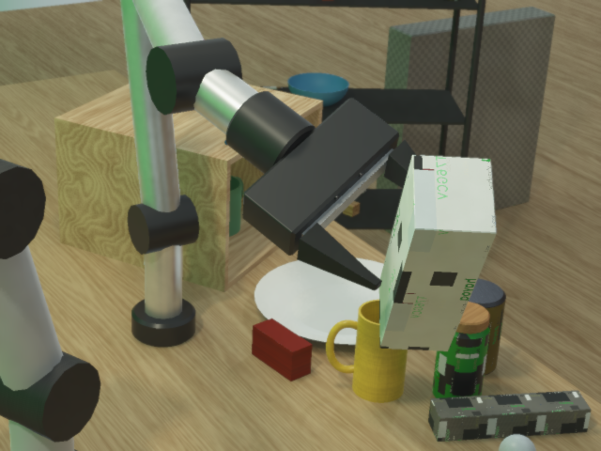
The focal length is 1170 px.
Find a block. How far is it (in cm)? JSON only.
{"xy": [282, 349], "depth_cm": 148.5}
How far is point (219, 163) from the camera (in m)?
1.61
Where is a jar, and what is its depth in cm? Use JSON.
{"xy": [464, 356], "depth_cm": 141.5}
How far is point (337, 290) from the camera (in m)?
1.70
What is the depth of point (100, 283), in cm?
169.8
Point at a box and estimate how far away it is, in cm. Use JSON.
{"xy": [508, 415], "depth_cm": 138.8}
